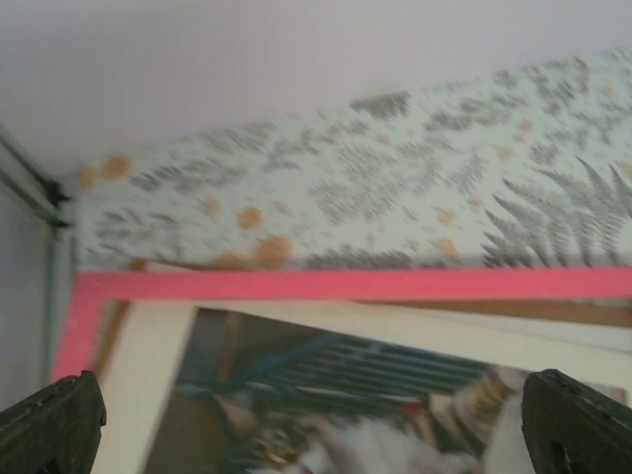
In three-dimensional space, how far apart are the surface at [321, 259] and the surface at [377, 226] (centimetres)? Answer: Just about 5.6 cm.
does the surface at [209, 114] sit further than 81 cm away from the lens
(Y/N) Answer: N.
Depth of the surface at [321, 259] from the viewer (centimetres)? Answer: Its depth is about 36.5 cm.
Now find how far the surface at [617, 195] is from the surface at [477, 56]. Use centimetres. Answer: Somewhere around 17.5 cm.
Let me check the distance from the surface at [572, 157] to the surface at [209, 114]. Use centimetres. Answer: They're about 32.9 cm apart.
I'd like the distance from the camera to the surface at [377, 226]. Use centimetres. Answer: Estimated at 37.8 cm.
